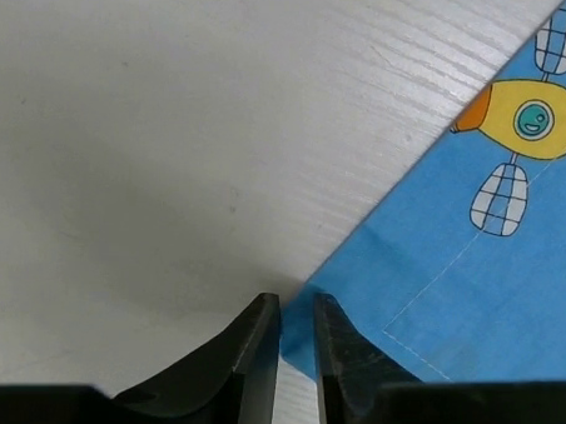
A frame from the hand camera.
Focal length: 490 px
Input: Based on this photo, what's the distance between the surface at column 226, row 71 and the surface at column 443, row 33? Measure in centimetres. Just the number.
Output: 6.0
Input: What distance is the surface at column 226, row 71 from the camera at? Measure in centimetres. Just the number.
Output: 13.7
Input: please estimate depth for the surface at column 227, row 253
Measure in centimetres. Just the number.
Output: 14.8
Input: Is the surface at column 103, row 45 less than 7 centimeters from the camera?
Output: no
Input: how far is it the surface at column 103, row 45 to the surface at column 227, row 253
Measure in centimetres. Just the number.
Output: 6.6
